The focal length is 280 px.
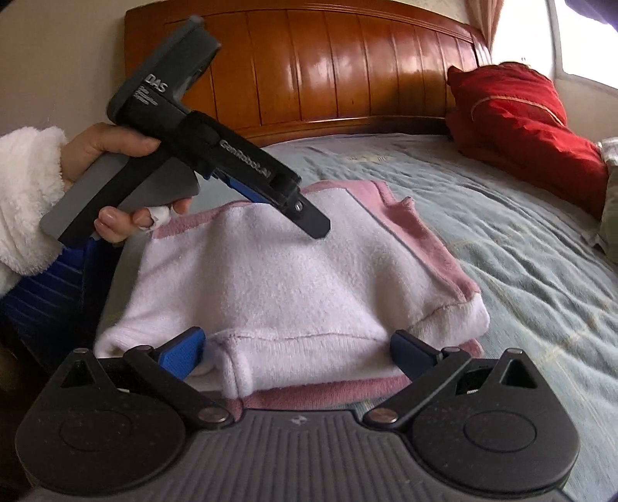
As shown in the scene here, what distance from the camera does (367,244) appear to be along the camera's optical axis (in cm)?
20.8

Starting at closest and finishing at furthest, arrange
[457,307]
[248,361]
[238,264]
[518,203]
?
[248,361] < [457,307] < [238,264] < [518,203]

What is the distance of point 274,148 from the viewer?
70.3 centimetres

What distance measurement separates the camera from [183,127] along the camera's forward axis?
14.7 cm

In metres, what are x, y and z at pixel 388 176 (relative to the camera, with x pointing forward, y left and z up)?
(0.483, -0.161, 0.159)

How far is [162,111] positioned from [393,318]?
0.180 metres

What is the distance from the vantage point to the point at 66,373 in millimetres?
61

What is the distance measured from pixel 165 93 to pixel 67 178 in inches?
3.88

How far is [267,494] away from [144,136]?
7.46 inches

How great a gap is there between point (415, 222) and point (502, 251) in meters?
0.126

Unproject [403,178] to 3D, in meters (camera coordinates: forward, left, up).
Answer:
(0.472, -0.185, 0.153)

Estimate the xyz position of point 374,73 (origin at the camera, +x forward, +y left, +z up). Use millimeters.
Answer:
(787, -256, 643)

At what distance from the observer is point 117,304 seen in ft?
0.771

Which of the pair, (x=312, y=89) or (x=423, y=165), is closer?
(x=423, y=165)

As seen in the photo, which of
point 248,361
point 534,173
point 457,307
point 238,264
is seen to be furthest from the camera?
point 534,173

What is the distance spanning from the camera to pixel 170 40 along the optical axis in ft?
0.396

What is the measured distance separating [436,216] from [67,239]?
0.389 metres

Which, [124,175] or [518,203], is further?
[518,203]

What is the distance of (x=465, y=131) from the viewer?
2.102 feet

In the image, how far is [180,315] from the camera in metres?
0.147

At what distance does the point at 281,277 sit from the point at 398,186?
1.128 ft

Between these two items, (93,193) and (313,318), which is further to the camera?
(93,193)

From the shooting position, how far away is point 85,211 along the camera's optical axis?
0.155 m
